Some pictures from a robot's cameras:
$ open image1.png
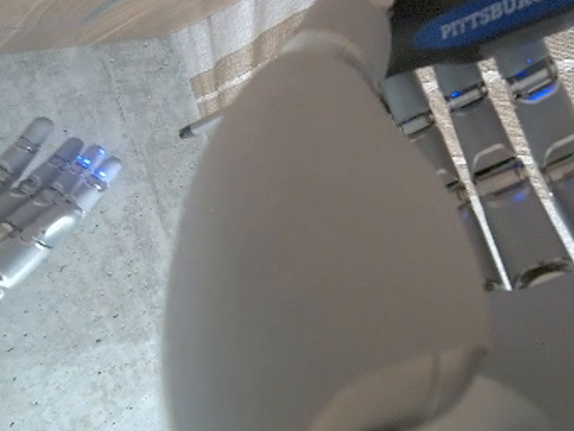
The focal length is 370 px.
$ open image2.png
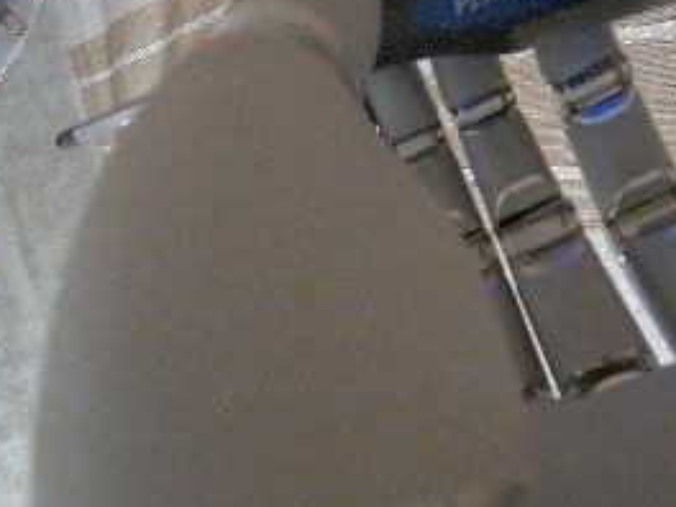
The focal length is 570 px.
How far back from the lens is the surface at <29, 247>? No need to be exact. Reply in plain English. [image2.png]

Measured from the camera, the surface at <29, 247> is 94 cm away.

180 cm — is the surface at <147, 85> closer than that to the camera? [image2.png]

yes

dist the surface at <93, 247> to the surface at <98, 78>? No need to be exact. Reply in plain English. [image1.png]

Going straight from the surface at <93, 247> to the surface at <98, 78> covers 34 cm.

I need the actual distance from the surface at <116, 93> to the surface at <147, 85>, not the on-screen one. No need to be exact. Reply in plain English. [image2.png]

Measured point to point, the surface at <116, 93> and the surface at <147, 85> are 9 cm apart.

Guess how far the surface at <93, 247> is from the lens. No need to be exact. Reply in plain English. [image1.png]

Judging by eye, the surface at <93, 247> is 93 cm from the camera.

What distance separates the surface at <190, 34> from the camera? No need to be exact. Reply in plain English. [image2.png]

The camera sees the surface at <190, 34> at a depth of 75 cm.

